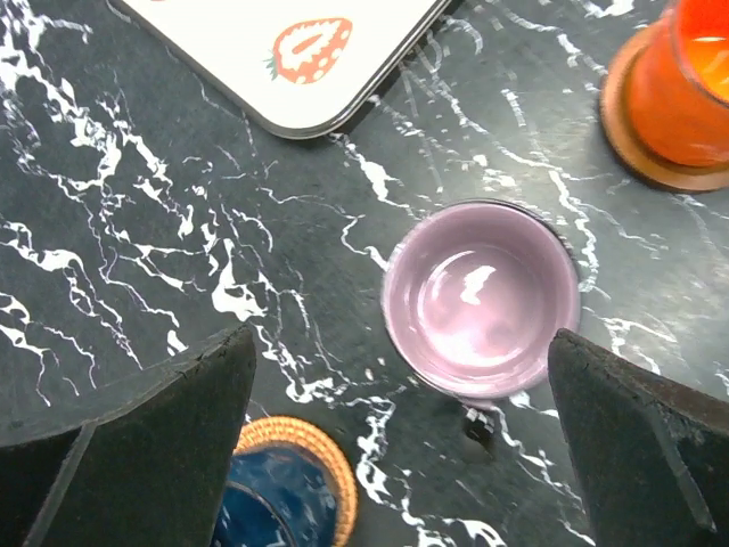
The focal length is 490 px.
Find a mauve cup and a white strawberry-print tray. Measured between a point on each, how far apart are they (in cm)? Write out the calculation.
Mauve cup: at (478, 299), depth ≈ 30.9 cm
White strawberry-print tray: at (297, 56), depth ≈ 33.2 cm
Gap in the image plane ≈ 20.2 cm
Depth gap = 33.2 - 30.9 = 2.3 cm
Total distance = √(gap in the image plane² + depth gap²) = √(20.2² + 2.3²) = 20.3 cm
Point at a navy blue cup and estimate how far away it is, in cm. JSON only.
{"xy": [277, 512], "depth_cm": 23.1}
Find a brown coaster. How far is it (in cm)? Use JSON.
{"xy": [277, 430], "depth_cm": 31.5}
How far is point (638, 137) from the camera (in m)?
0.290
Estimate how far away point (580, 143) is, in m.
0.308
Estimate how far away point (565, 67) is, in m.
0.312
